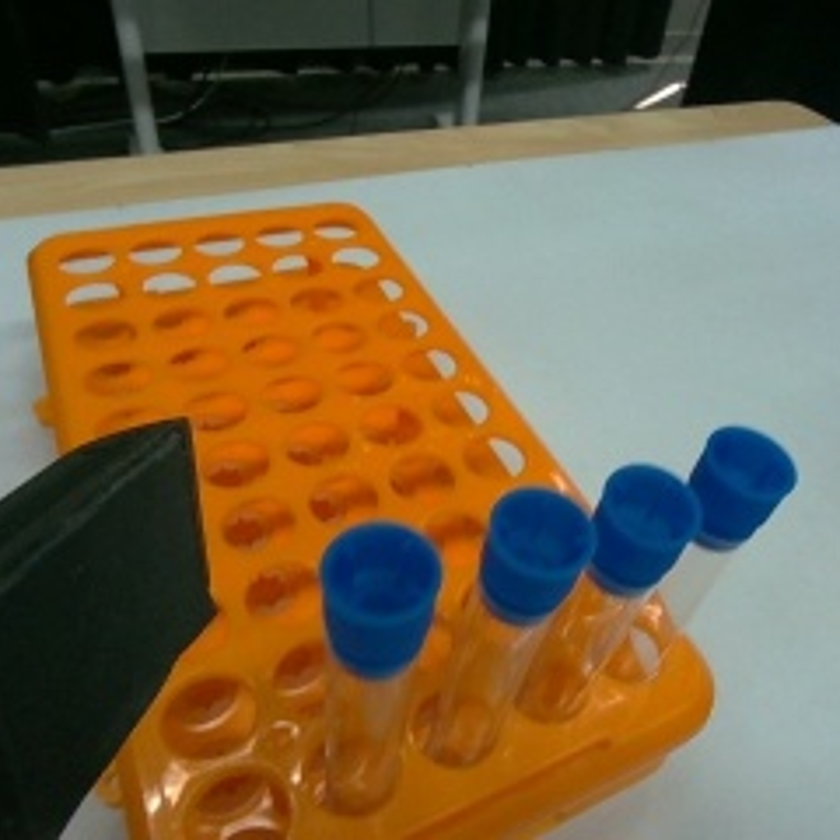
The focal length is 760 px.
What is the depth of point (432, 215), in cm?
41.7
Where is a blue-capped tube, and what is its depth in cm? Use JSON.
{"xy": [645, 516], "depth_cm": 12.2}
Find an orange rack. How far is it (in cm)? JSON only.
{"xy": [253, 323], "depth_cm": 25.1}
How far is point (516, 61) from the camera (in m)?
2.38
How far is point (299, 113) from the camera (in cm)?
197.7
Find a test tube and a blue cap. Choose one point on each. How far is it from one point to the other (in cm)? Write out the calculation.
Test tube: pixel (544, 537), depth ≈ 11.6 cm
Blue cap: pixel (383, 568), depth ≈ 10.4 cm
Gap across the image ≈ 2.3 cm
Depth gap = 11.6 - 10.4 = 1.2 cm
Total distance = √(gap across the image² + depth gap²) = √(2.3² + 1.2²) = 2.6 cm
